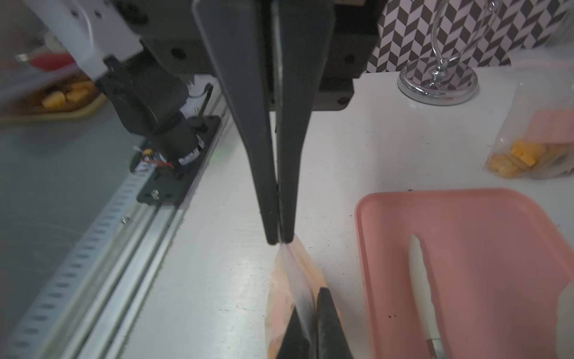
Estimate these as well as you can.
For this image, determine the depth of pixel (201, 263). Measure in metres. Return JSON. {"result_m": 0.229}
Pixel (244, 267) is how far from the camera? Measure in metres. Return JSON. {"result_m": 0.231}
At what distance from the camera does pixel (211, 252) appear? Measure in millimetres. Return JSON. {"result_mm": 237}
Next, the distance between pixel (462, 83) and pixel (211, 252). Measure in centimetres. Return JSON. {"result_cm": 58.2}
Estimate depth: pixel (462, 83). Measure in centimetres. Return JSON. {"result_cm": 44.2}
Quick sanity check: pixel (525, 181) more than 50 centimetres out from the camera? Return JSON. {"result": false}
